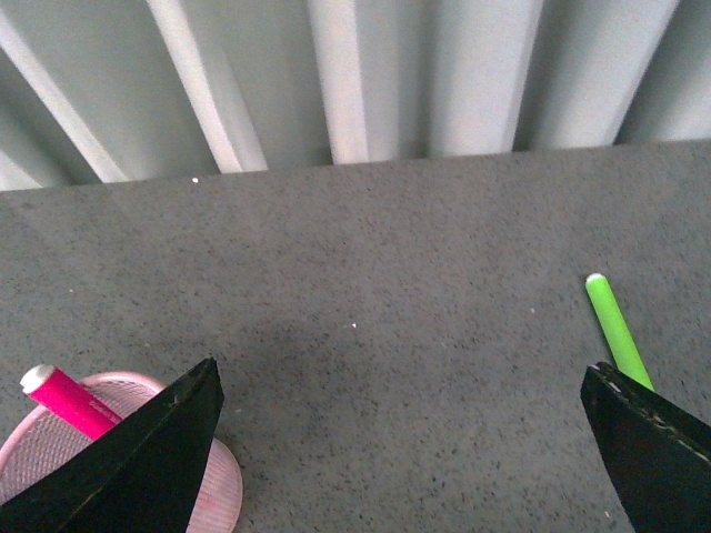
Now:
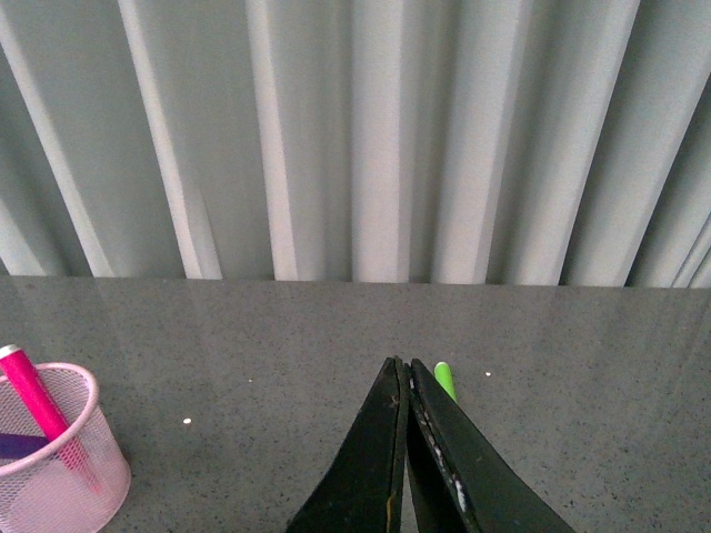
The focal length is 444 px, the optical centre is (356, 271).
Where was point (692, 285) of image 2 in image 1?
out of view
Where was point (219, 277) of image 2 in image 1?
[264, 167]
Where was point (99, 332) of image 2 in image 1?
[135, 264]
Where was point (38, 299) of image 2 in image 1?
[45, 223]
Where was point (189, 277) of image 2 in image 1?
[224, 171]
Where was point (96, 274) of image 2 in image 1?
[105, 180]
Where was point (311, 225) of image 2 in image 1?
[384, 86]
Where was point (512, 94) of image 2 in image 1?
out of view
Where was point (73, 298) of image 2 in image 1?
[88, 217]
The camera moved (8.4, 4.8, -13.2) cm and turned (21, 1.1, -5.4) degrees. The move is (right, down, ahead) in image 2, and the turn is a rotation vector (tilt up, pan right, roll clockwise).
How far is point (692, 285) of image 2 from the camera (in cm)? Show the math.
Same point in image 1: out of view, so can't triangulate
Depth ≈ 58.5 cm
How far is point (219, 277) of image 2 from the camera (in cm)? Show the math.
Same point in image 1: (264, 167)
Lens distortion: small
Corrected for the turn = (264, 167) rotated by (-21, -1.1, 5.4) degrees = (259, 323)
Disparity in y = 323 − 277 = 46 px
Pixels from centre = 323 − 271 = 52 px
Depth = (focal length × move down − pixels from centre × move ahead) / disparity = (444 × 4.8 − 52 × (-13.2)) / 46 = (2131.2 − (-686.4)) / 46 = 2817.6 / 46 = 61.3 cm
